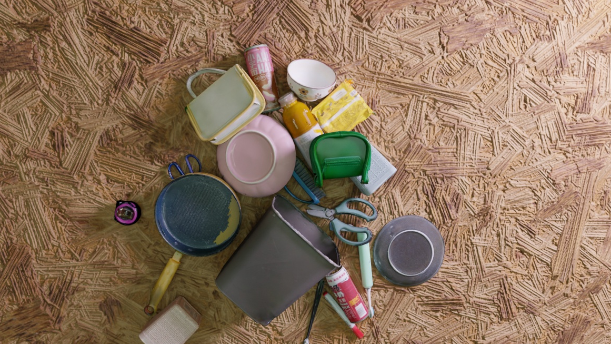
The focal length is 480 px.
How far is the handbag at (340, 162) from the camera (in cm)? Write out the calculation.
Edges: (309, 156), (371, 156)
True size across the view ≈ 13.3 cm
Size in the image = 371 - 309 = 62 px
Depth = focal length · true size / size in the image = 480 · 13.3 / 62 = 103.0 cm
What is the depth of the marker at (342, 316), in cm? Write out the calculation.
Edges: (324, 292), (362, 338)
True size across the view ≈ 14.7 cm
Size in the image = √((362 - 324)² + (338 - 292)²) = 60 px
Depth = focal length · true size / size in the image = 480 · 14.7 / 60 = 117.6 cm
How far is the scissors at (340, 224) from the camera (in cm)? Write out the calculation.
Edges: (307, 211), (377, 212)
True size across the view ≈ 16.6 cm
Size in the image = √((377 - 307)² + (212 - 211)²) = 70 px
Depth = focal length · true size / size in the image = 480 · 16.6 / 70 = 113.8 cm
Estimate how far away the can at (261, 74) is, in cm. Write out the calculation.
Edges: (255, 45), (269, 111)
True size across the view ≈ 15.5 cm
Size in the image = √((269 - 255)² + (111 - 45)²) = 67 px
Depth = focal length · true size / size in the image = 480 · 15.5 / 67 = 111.0 cm
